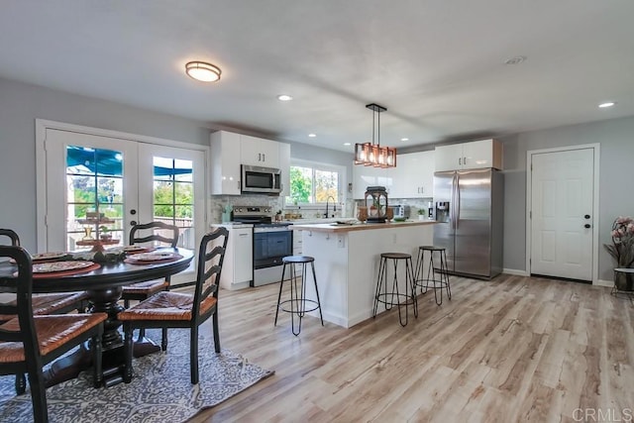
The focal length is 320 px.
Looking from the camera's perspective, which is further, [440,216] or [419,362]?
[440,216]

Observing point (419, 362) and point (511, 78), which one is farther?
point (511, 78)

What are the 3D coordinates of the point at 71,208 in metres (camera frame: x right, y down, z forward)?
(-2.72, -0.03, 3.51)

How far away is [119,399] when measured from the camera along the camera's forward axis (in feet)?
6.19

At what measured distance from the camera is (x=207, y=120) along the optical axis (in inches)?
178

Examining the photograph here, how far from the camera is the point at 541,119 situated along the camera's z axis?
444cm

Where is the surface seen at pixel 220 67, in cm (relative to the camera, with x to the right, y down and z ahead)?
(-85, -127, 279)

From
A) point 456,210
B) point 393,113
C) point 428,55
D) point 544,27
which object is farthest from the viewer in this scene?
point 456,210

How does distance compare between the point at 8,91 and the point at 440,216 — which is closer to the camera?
the point at 8,91

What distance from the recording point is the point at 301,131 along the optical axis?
17.0ft

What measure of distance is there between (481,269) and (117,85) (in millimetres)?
5453

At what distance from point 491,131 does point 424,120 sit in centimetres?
147

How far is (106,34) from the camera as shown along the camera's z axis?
2246mm

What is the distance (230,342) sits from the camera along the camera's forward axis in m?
2.70

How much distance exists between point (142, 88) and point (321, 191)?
3.97 meters

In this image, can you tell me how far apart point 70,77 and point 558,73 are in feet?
15.0

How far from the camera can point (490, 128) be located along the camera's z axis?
195 inches

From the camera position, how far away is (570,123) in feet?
15.3

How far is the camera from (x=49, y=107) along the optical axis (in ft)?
10.9

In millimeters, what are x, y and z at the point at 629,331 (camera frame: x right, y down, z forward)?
(2912, 1117, 2949)

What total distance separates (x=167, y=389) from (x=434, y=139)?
213 inches

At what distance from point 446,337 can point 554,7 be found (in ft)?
8.44

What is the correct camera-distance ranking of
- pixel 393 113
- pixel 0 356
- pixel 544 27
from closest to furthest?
pixel 0 356, pixel 544 27, pixel 393 113
